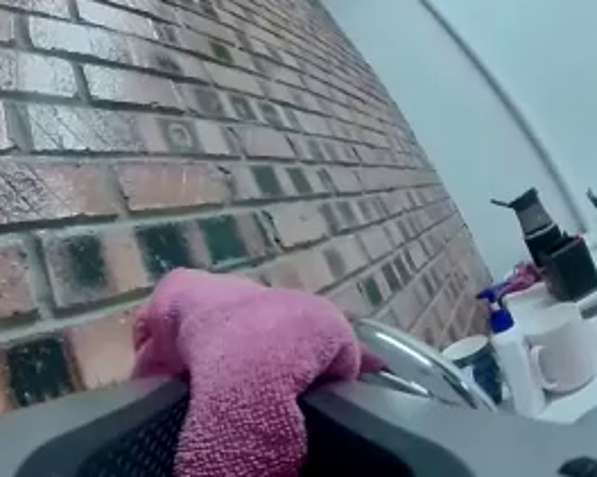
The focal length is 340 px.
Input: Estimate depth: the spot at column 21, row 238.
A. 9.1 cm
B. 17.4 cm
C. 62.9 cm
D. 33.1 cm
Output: B
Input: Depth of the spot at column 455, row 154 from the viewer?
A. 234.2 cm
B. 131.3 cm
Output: B
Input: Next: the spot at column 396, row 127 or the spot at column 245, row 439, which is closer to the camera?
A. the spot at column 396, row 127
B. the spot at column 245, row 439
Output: B
